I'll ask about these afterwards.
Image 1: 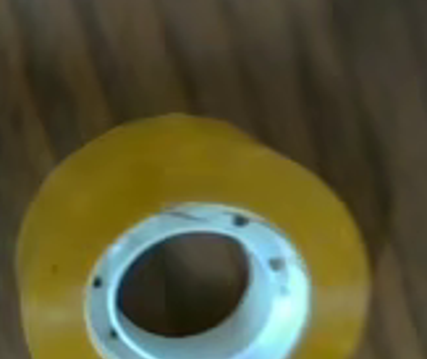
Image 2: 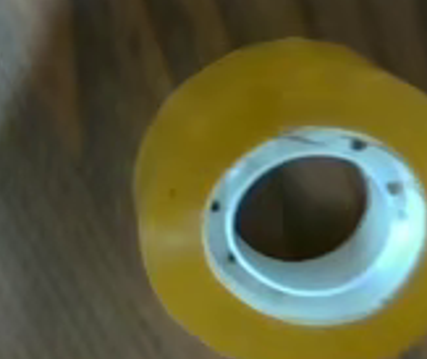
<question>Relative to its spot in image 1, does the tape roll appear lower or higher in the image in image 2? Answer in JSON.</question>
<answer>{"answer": "higher"}</answer>
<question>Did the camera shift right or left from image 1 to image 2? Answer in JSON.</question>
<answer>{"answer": "left"}</answer>
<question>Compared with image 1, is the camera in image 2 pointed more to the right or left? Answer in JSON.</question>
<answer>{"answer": "left"}</answer>
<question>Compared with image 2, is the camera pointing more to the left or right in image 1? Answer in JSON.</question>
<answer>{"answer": "right"}</answer>
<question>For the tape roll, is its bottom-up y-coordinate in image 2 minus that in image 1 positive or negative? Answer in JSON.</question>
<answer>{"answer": "positive"}</answer>
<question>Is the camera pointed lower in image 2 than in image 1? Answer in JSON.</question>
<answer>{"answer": "yes"}</answer>
